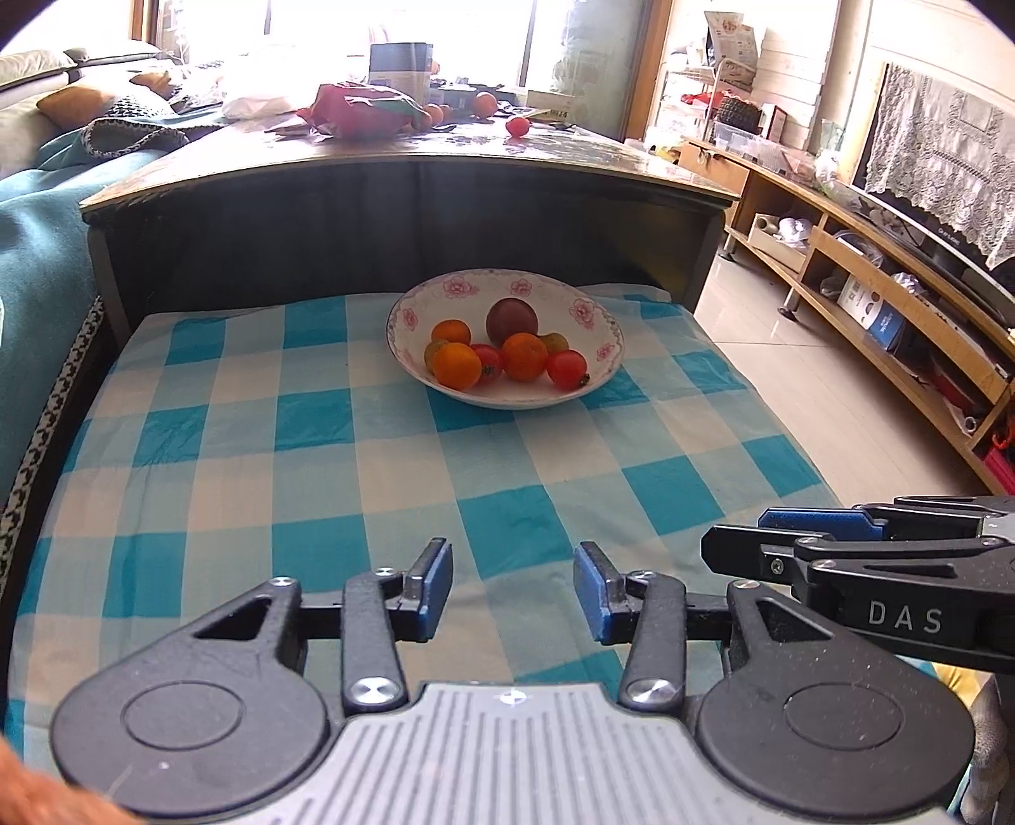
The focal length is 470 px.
Is the dark raised tabletop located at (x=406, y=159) or is the floral-rimmed bowl the farther one from the camera?
=> the floral-rimmed bowl
To pick up one of the fruits, how wide is it across in centimetres?
=> approx. 3.3 centimetres
Please report the distance between the lens and the fruits. [centimetres]
=> approx. 32.1 centimetres
